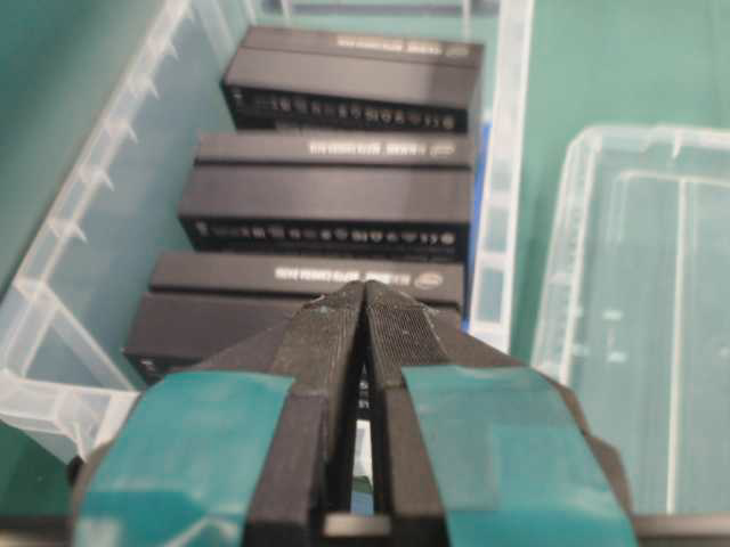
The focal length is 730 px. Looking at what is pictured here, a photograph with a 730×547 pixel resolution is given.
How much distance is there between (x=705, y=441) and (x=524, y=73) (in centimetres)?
21.9

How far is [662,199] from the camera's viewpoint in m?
0.48

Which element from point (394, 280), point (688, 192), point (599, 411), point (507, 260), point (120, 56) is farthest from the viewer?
point (120, 56)

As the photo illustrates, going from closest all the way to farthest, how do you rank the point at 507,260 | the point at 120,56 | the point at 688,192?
the point at 507,260
the point at 688,192
the point at 120,56

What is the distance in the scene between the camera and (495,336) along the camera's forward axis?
0.841ft

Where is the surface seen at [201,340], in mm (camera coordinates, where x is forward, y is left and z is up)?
(320, 67, -32)

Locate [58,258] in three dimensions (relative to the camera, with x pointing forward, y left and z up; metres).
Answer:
(0.301, 0.122, 0.004)

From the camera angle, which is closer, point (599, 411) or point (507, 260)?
point (507, 260)

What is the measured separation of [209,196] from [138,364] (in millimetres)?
93

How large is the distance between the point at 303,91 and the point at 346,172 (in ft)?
0.22

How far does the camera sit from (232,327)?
0.32 meters

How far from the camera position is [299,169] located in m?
0.37

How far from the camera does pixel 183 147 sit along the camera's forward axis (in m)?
0.39

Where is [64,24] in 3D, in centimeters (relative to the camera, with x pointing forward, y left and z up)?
(65.5, 26.1, 22.1)

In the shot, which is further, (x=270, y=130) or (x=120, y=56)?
(x=120, y=56)

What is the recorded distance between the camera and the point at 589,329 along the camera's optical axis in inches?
16.98

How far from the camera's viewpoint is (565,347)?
42.3 cm

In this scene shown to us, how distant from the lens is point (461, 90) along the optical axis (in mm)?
390

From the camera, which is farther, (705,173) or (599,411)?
(705,173)

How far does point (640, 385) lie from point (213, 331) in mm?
242

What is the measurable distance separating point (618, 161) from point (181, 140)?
0.30 m

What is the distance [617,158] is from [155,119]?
31.5 centimetres

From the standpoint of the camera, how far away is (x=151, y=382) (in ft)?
1.11
